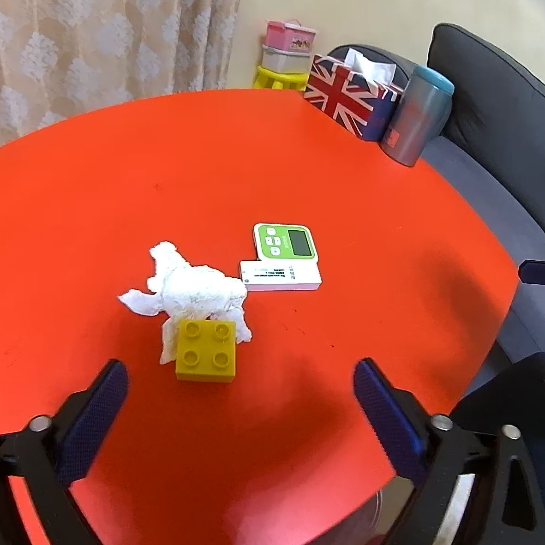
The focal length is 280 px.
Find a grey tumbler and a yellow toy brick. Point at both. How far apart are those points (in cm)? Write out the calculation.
Grey tumbler: pixel (418, 117), depth ≈ 28.7 cm
Yellow toy brick: pixel (205, 356), depth ≈ 14.6 cm
Gap in the image plane ≈ 38.2 cm
Depth gap = 28.7 − 14.6 = 14.1 cm
Distance = √(gap in the image plane² + depth gap²) = √(38.2² + 14.1²) = 40.7 cm
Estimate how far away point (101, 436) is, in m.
0.080
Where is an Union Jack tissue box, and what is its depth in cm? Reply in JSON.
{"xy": [344, 96], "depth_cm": 35.3}
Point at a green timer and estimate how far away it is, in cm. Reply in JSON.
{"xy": [284, 242], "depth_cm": 21.5}
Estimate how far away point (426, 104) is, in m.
0.265
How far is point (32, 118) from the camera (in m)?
0.670
